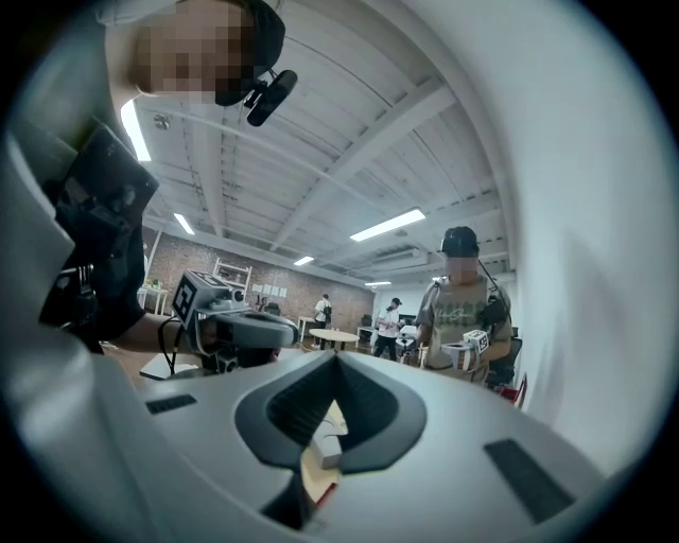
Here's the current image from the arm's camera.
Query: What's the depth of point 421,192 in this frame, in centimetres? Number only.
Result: 211.5
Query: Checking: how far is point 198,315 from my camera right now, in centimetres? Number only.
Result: 15.9
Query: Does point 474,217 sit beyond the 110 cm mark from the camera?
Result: yes
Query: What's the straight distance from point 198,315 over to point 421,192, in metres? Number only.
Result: 2.698
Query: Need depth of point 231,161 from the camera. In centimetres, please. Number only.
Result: 179.4
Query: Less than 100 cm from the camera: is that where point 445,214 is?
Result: no
